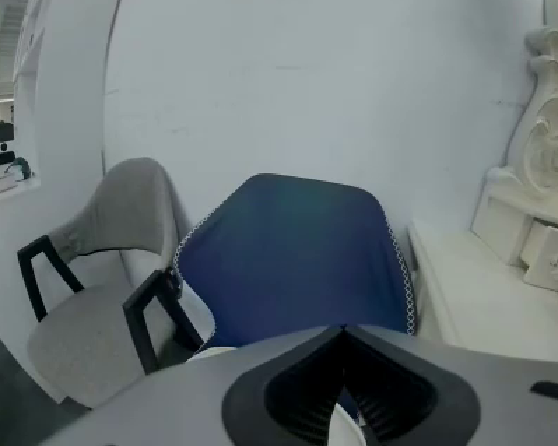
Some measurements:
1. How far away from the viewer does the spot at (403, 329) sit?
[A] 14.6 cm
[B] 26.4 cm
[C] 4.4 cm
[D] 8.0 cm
B
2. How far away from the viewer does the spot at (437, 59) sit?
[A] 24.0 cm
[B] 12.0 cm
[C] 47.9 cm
A
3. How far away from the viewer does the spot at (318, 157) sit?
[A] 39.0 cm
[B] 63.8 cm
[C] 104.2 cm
A
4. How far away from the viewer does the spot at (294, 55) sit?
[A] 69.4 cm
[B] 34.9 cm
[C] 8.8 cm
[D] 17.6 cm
B
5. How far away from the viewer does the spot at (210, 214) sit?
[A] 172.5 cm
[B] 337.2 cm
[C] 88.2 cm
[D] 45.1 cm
D
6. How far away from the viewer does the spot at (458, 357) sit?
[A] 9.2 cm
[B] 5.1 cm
B
